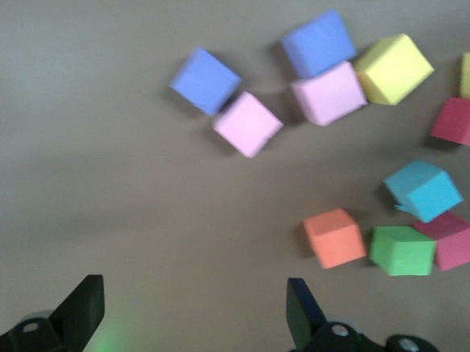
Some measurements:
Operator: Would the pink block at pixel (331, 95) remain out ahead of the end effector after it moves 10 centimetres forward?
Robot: Yes
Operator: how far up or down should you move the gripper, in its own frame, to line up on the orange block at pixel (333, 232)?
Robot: Go 4.6 centimetres down.
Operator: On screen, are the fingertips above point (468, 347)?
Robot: Yes.
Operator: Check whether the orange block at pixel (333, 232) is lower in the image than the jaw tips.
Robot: No.
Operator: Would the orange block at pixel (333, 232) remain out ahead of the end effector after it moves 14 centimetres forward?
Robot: Yes
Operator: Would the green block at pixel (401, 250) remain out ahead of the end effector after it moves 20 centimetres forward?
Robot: Yes
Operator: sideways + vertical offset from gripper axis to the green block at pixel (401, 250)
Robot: Move the gripper 28.8 centimetres to the right and 7.6 centimetres down.
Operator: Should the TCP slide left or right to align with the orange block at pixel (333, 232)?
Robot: Confirmed: right.
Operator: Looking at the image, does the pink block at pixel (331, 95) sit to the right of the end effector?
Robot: Yes
